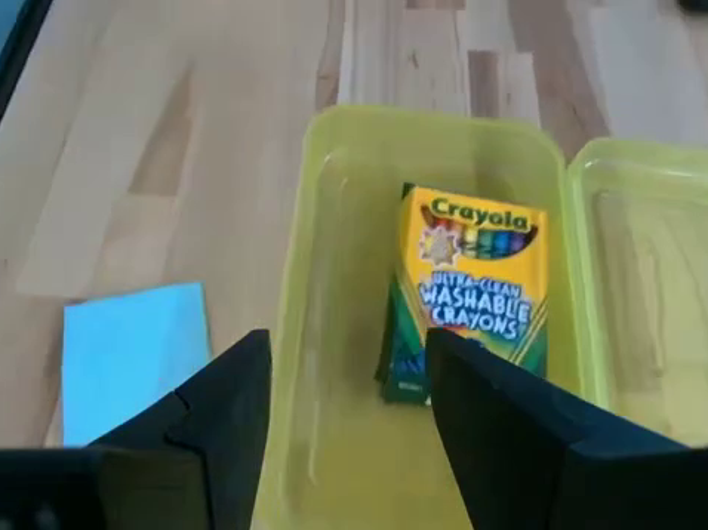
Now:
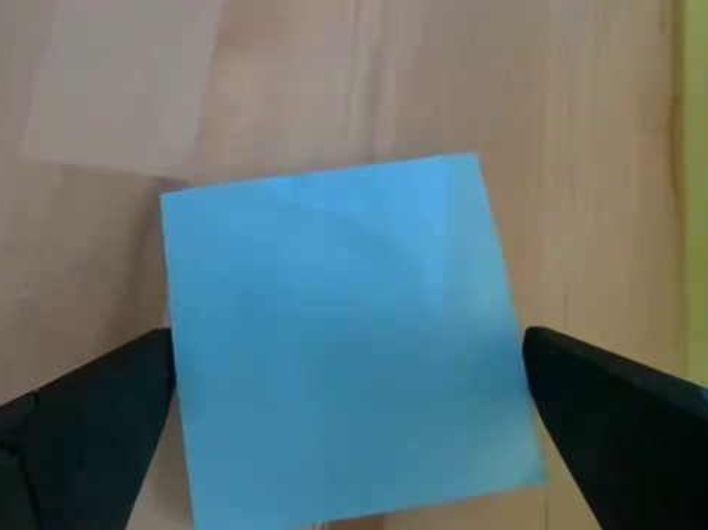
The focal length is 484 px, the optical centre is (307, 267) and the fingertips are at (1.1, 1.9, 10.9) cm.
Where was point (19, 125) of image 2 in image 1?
[17, 278]
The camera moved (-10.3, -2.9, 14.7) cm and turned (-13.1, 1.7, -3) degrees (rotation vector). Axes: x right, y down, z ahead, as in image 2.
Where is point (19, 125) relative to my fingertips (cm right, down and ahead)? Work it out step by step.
Same point in image 1: (17, 278)
Lens distortion: small, but the shift is too small to rely on once the turn is undone
Depth ≈ 12.0 cm
Right of the camera = (x - centre x) * depth / focal length = (19 - 307) * 12.0 / 484 = -7.1 cm
Down from the camera = (y - centre y) * depth / focal length = (125 - 267) * 12.0 / 484 = -3.5 cm
Offset = (right, down, depth) - fingertips = (-7.1, -3.5, 12.0) - (1.1, 1.9, 10.9) = (-8.2, -5.4, 1.1) cm
If I closed now, would that point be between the fingertips? no
